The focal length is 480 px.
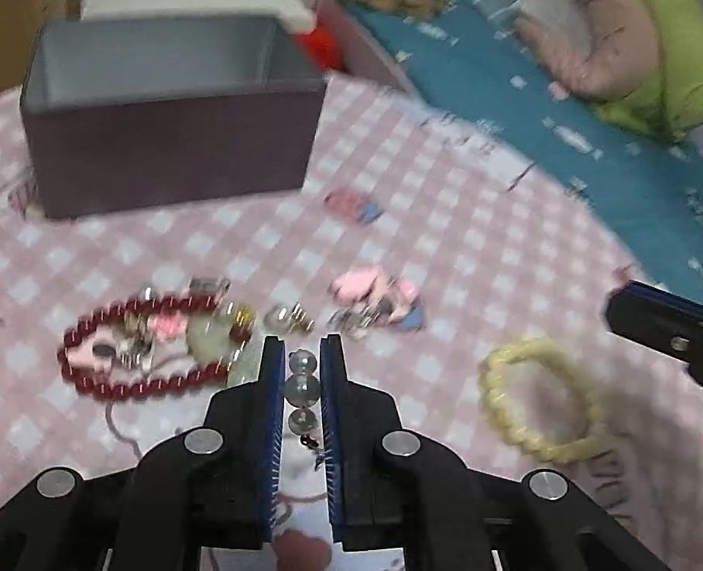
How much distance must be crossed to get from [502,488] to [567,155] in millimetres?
1075

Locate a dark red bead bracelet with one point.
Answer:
(142,359)

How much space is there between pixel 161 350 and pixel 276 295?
0.059m

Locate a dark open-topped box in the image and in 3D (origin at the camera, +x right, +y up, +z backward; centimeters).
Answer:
[173, 131], at (-7.9, 6.8, -19.4)

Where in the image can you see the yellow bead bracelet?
[540, 401]

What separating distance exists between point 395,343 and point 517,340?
0.069 metres

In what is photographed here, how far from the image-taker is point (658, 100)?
44.55 inches

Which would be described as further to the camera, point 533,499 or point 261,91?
point 261,91

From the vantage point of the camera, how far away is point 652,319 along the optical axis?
16.3 centimetres

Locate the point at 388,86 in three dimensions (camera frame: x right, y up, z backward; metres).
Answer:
(0.098, 0.491, -1.117)

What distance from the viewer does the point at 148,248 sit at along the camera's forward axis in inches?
8.32

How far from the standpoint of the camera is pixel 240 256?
0.735 feet

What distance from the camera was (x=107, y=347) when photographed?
0.172 metres

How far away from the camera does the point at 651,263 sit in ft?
2.722

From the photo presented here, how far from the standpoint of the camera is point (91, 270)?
0.642 feet

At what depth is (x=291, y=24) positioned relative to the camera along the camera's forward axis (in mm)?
1163

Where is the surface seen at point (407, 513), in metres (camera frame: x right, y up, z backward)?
(0.010, -0.038, -0.073)

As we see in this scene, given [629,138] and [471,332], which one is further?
[629,138]

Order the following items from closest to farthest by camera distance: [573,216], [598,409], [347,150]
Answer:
[598,409]
[347,150]
[573,216]

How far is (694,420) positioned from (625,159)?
1.074 m
